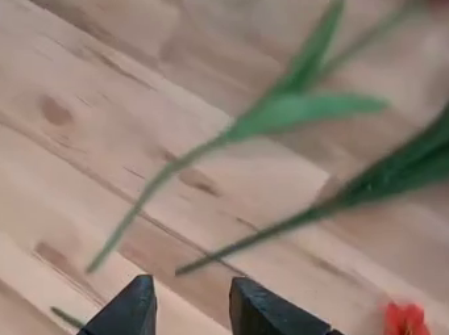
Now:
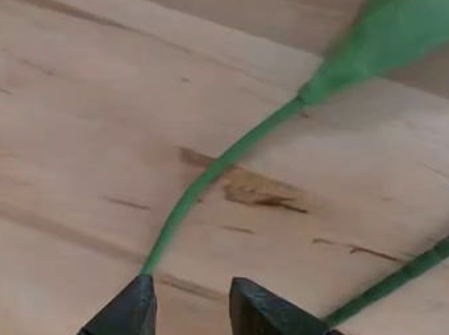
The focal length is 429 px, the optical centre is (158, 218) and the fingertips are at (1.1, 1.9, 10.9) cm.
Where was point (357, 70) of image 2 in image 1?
[249, 130]
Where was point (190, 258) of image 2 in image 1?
[158, 207]
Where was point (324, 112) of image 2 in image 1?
[235, 148]
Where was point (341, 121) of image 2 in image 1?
[243, 153]
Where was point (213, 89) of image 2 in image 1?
[185, 125]
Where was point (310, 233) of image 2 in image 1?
[217, 206]
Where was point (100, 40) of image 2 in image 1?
[137, 90]
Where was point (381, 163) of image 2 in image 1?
[257, 178]
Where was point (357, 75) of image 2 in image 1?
[249, 133]
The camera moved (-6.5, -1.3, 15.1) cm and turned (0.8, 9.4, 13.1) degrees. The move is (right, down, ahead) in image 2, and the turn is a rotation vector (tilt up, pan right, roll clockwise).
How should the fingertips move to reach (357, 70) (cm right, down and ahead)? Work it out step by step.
Match in image 1: (249, 130)
Lens distortion: small
Without the rotation = (249, 130) rotated by (-0.8, -9.4, -13.1) degrees = (157, 128)
Shift in x = 157 - 357 = -200 px
Pixels from centre = 157 - 158 = -1 px
Depth = (focal length × move right - pixels from centre × move ahead) / shift = (429 × (-6.5) - (-1) × 15.1) / (-200) = (-2788.5 - (-15.1)) / (-200) = -2773.4 / (-200) = 13.9 cm
Right of the camera = (x - centre x) × depth / focal length = (357 - 158) × 13.9 / 429 = 6.4 cm
Down from the camera = (y - centre y) × depth / focal length = (70 - 218) × 13.9 / 429 = -4.8 cm
Offset = (right, down, depth) - fingertips = (6.4, -4.8, 13.9) - (1.1, 1.9, 10.9) = (5.3, -6.7, 3.0) cm
Between the fingers? no
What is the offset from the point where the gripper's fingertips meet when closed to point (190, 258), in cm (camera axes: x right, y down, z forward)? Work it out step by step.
Match in image 1: (158, 207)
Lens distortion: small
Without the rotation = (158, 207) rotated by (-0.8, -9.4, -13.1) degrees = (86, 221)
Shift in x = 86 - 190 = -104 px
Pixels from centre = 86 - 158 = -72 px
Depth = (focal length × move right - pixels from centre × move ahead) / shift = (429 × (-6.5) - (-72) × 15.1) / (-104) = (-2788.5 - (-1087.2)) / (-104) = -1701.3 / (-104) = 16.4 cm
Right of the camera = (x - centre x) × depth / focal length = (190 - 158) × 16.4 / 429 = 1.2 cm
Down from the camera = (y - centre y) × depth / focal length = (258 - 218) × 16.4 / 429 = 1.5 cm
Offset = (right, down, depth) - fingertips = (1.2, 1.5, 16.4) - (1.1, 1.9, 10.9) = (0.1, -0.4, 5.5) cm
Between the fingers? no
